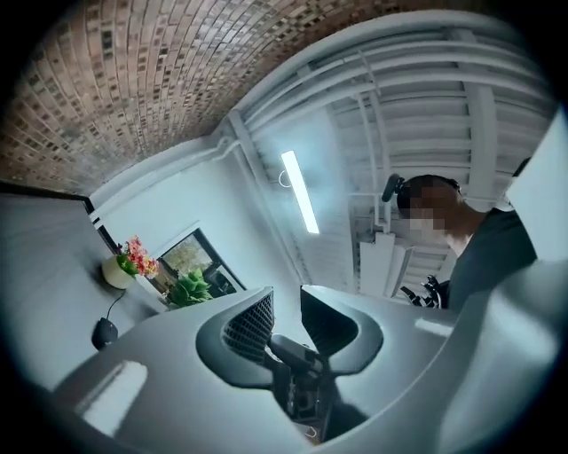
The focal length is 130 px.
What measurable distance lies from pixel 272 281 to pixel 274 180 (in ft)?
9.004

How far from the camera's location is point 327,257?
10.251ft

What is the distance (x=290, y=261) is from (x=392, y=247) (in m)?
2.177

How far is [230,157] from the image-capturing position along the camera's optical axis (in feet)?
7.783

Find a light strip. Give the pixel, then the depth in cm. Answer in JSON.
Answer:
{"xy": [300, 191], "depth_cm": 168.9}

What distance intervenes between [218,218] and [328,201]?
2037 mm

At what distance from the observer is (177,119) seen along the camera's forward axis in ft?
3.346

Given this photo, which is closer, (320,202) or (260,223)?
(320,202)

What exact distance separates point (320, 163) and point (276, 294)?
3.764 m

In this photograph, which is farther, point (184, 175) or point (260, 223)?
point (260, 223)

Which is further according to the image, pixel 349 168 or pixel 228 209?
pixel 228 209

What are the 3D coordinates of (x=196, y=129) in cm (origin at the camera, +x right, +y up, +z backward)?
(-131.8, 142.5, -153.2)

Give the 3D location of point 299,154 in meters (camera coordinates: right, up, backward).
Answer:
(0.234, 1.124, -2.011)

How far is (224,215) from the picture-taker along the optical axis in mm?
2474

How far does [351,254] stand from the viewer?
2228 millimetres

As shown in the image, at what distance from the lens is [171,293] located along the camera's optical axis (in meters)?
0.453

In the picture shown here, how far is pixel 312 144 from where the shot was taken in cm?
177.9

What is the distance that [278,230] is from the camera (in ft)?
8.823
